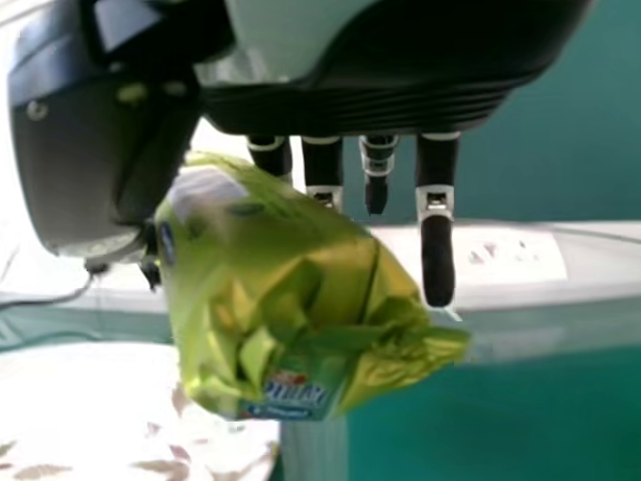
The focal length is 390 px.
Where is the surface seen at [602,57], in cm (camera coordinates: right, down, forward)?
(43.6, -28.6, 47.5)

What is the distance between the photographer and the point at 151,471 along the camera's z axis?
167mm

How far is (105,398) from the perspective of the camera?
23.7 centimetres

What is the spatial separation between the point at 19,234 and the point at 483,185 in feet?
2.642

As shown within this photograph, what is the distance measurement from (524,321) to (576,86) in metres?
0.374

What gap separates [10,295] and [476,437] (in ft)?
2.231

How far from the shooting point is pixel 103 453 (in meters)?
0.183

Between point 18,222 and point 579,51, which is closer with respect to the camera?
point 579,51

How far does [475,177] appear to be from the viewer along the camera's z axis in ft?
1.739

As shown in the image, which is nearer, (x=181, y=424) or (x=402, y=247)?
(x=181, y=424)

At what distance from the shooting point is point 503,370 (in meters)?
0.310

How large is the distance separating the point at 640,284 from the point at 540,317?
0.180m

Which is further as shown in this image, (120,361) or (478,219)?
(478,219)

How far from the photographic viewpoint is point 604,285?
0.424 metres

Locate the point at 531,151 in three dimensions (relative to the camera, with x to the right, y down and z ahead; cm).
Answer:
(30.4, -12.9, 51.1)

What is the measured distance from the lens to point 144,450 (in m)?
0.185

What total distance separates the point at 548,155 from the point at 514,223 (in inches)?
4.58

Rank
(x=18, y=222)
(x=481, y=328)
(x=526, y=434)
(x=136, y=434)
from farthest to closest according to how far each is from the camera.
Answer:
(x=18, y=222), (x=481, y=328), (x=526, y=434), (x=136, y=434)

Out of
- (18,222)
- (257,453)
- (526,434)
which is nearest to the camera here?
(257,453)

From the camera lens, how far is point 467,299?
0.444 m

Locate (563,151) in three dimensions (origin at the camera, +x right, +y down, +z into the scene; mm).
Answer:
(353, -130, 501)

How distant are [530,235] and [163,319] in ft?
1.616

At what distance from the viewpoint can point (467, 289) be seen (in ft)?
1.480
